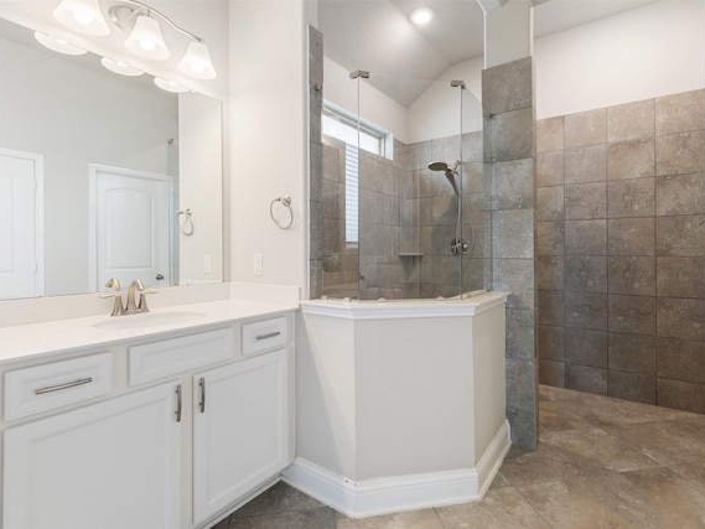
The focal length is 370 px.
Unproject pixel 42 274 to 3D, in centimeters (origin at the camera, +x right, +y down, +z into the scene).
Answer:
(-123, 4, 151)

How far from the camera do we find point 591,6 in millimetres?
2663

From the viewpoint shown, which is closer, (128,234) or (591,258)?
(128,234)

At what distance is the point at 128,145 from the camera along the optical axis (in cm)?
179

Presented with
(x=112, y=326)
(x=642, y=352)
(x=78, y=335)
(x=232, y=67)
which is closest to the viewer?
(x=78, y=335)

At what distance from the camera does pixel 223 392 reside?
1500 millimetres

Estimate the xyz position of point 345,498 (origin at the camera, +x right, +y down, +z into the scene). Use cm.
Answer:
(-3, 105, 167)

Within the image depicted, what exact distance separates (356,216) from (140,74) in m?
1.26

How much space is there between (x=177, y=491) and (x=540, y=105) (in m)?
3.51

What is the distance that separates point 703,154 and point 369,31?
2.45 metres

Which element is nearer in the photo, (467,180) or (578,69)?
(467,180)

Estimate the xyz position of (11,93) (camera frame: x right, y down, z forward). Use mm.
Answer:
(-1288, -647, 1444)

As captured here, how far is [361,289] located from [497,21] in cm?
181

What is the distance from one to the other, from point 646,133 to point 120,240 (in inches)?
136

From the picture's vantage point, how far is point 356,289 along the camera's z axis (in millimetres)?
1894

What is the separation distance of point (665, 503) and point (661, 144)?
2324mm

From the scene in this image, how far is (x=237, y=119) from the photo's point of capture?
2.18 meters

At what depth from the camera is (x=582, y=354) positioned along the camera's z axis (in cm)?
297

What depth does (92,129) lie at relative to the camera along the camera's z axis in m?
1.66

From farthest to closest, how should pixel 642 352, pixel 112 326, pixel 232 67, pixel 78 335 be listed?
pixel 642 352
pixel 232 67
pixel 112 326
pixel 78 335

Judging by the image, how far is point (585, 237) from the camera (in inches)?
114

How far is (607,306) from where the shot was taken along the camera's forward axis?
113 inches

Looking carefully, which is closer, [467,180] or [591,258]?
[467,180]
